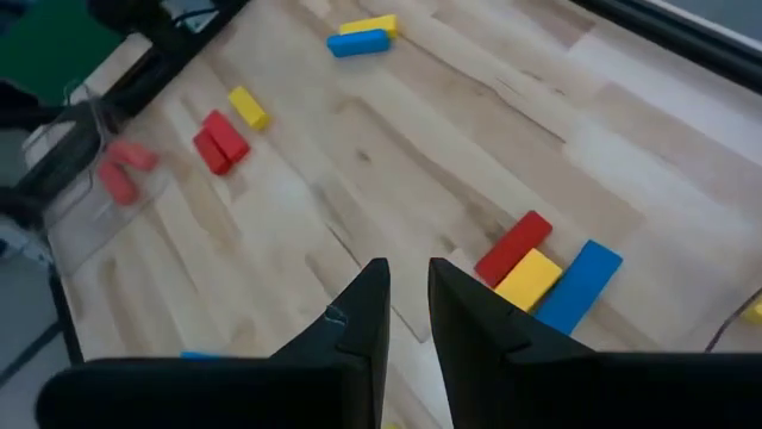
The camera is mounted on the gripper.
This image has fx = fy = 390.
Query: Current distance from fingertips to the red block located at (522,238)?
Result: My estimate: 26.2 centimeters.
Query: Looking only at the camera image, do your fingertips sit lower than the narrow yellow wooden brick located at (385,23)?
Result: Yes.
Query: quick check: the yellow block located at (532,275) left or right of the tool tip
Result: Should be right.
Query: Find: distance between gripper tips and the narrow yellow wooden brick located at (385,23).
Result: 44.1 centimeters, roughly.
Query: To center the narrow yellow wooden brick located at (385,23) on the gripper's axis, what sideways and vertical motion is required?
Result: You'd move 0.5 centimeters to the left and 10.5 centimeters up.
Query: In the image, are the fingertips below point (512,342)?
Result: No.
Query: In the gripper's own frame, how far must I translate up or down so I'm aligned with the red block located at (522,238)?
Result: The up/down offset of the red block located at (522,238) from the tool axis, in the gripper frame, is 8.8 centimeters down.
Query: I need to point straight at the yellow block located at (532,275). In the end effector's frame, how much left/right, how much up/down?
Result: In the end effector's frame, pointing the fingers straight at the yellow block located at (532,275) calls for a shift of 11.5 centimeters to the right and 10.5 centimeters down.
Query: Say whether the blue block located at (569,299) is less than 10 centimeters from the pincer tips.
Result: No
